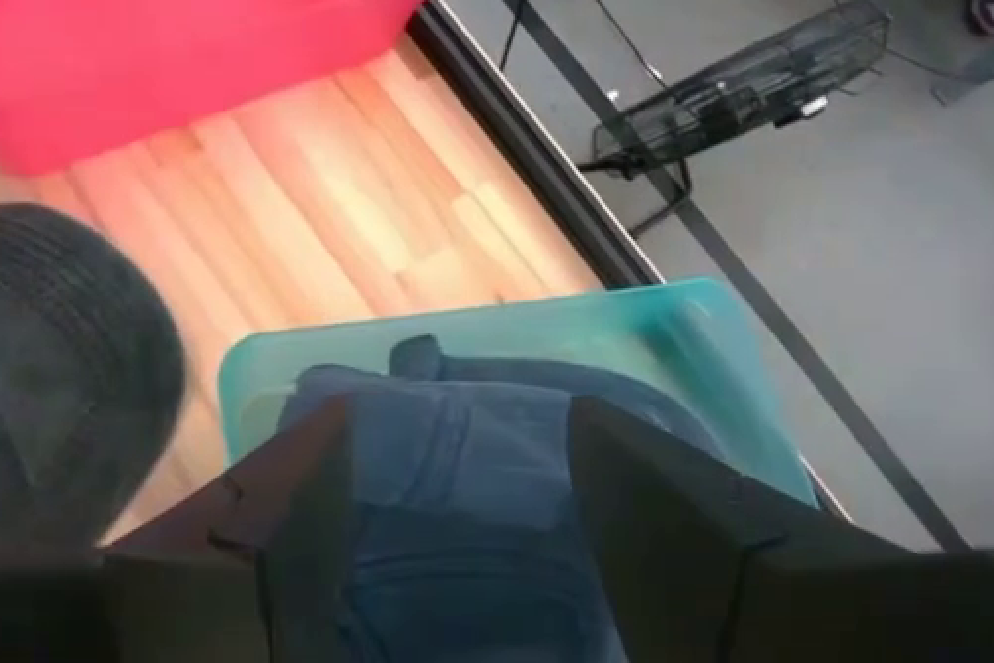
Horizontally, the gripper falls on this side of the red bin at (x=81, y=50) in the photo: right
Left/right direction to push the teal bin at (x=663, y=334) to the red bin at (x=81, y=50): left.
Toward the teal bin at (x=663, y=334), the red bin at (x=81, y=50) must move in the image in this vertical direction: down.
